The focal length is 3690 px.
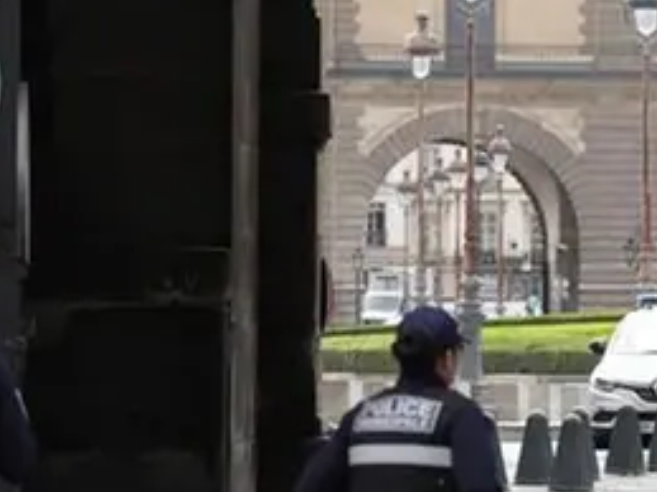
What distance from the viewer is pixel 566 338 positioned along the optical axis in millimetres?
59563

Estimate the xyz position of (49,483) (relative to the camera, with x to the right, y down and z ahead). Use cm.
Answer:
(-159, 135, 2126)

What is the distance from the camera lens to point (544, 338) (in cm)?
5890

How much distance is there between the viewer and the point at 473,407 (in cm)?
1037

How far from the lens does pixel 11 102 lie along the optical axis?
12.8m

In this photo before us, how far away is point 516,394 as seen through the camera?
48.8 meters

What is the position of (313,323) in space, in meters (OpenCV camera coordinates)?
(-0.10, 0.49, 23.48)

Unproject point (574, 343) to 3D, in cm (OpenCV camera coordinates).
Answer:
(386, 154, 5794)

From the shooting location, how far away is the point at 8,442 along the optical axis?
10.9 m

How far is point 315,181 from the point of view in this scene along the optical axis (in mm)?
23454

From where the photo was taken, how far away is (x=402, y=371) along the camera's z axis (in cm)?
1054

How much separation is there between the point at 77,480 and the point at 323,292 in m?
3.61

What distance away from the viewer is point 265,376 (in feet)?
76.4
